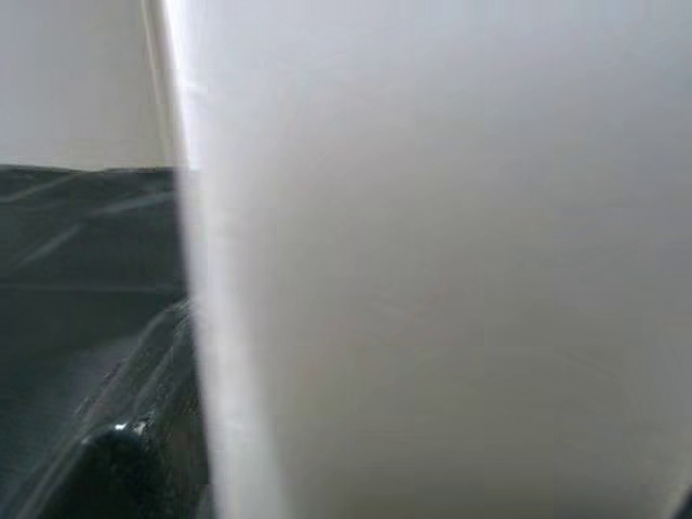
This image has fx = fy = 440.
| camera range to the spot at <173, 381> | 6 centimetres. |
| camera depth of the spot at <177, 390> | 6 centimetres. |
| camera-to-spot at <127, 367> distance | 6 centimetres. |
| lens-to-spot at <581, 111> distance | 6 centimetres. |
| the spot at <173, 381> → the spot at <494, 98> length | 6 centimetres. |
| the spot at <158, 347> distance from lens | 7 centimetres. |
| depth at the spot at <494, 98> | 6 centimetres. |
